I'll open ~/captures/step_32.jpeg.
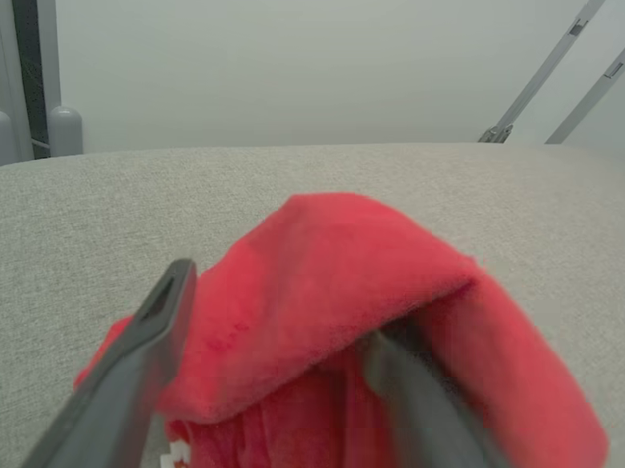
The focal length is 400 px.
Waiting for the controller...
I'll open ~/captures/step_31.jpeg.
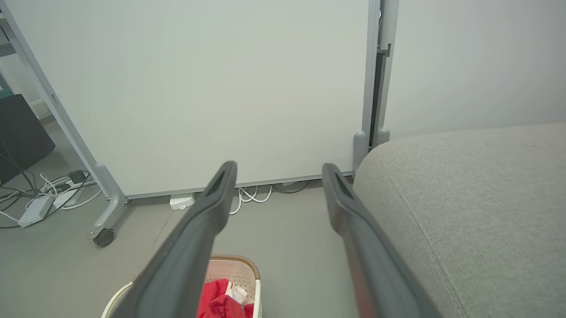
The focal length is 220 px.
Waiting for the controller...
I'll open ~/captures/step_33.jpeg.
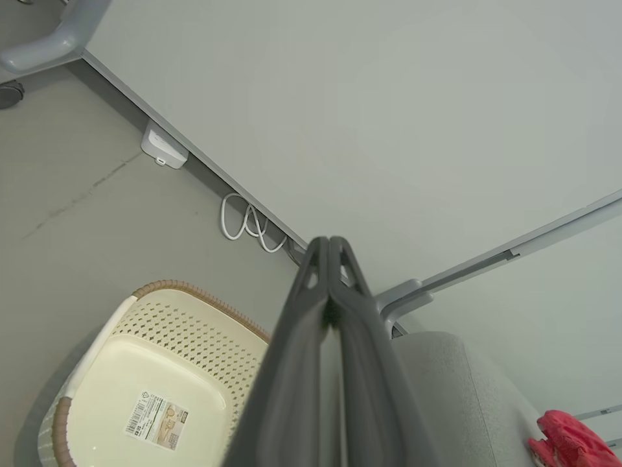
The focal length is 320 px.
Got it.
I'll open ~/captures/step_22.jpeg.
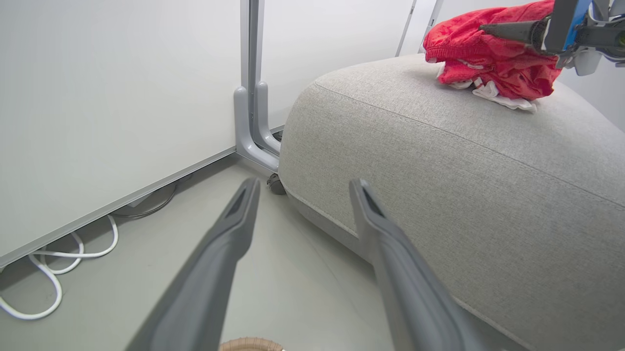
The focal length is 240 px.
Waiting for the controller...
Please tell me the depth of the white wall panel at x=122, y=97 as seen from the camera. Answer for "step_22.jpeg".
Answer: Seen from the camera, the white wall panel at x=122, y=97 lies at a depth of 388mm.
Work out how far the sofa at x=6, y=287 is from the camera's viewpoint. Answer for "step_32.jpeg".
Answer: Judging by eye, the sofa at x=6, y=287 is 179mm from the camera.
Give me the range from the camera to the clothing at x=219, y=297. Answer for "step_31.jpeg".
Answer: The depth of the clothing at x=219, y=297 is 408mm.
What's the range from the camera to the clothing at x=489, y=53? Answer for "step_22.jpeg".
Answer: The camera is separated from the clothing at x=489, y=53 by 314mm.
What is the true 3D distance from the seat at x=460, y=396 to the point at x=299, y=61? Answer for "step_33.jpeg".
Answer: The seat at x=460, y=396 and the point at x=299, y=61 sit about 669mm from each other.
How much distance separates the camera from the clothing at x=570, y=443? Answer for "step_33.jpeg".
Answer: The depth of the clothing at x=570, y=443 is 469mm.
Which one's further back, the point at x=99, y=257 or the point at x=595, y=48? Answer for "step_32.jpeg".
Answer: Of the point at x=99, y=257 and the point at x=595, y=48, the one with the larger depth is the point at x=595, y=48.
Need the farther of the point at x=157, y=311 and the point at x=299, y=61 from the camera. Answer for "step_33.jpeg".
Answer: Measured from the camera, the farther of the point at x=157, y=311 and the point at x=299, y=61 is the point at x=299, y=61.
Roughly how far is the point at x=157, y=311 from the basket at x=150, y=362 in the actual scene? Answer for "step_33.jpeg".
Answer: distance from the point at x=157, y=311 to the basket at x=150, y=362 is roughly 102mm
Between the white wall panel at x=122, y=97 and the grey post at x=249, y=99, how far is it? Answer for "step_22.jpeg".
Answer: The distance of the grey post at x=249, y=99 from the white wall panel at x=122, y=97 is about 305mm.
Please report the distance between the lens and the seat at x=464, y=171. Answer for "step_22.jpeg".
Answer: Judging by eye, the seat at x=464, y=171 is 278mm from the camera.
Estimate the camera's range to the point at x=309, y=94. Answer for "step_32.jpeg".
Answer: The point at x=309, y=94 sits 686mm from the camera.
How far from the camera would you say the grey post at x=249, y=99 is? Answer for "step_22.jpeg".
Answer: The camera depth at the grey post at x=249, y=99 is 645mm.
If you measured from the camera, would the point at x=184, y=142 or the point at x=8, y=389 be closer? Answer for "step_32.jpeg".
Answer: Between the point at x=184, y=142 and the point at x=8, y=389, the lens is nearest to the point at x=8, y=389.
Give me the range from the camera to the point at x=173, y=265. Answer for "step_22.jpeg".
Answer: Relative to the camera, the point at x=173, y=265 sits at a depth of 450mm.
